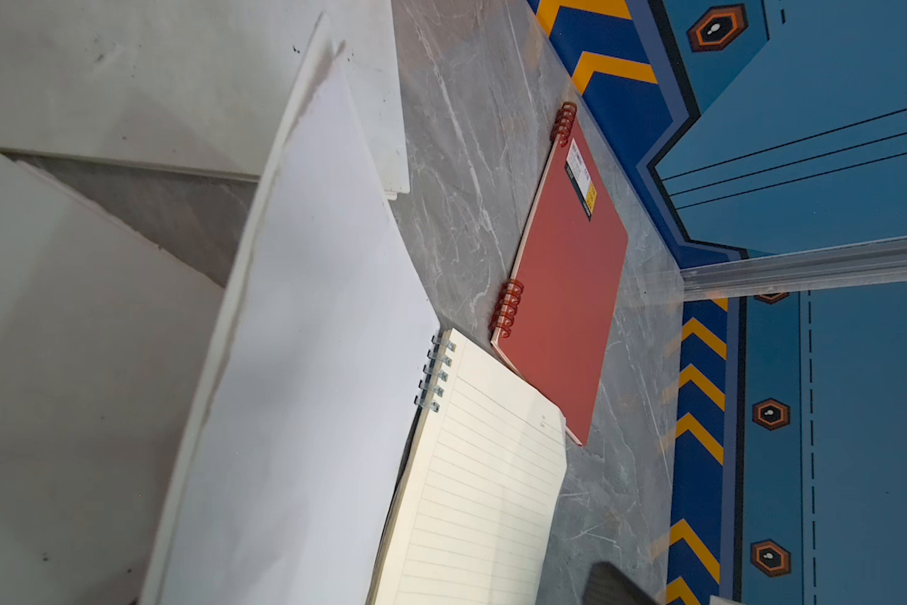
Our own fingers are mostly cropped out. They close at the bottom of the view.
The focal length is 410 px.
<question>How close are the fingertips to the label located at (578,172), distance-wise? Give it in mm. A rough figure will do. Reply in plain English.</question>
<answer>Close to 435 millimetres.</answer>
<question>How close are the fingertips to the red notebook located at (553,316), distance-wise? Give it in mm. A rough figure will do. Reply in plain English.</question>
<answer>Close to 328 millimetres.</answer>
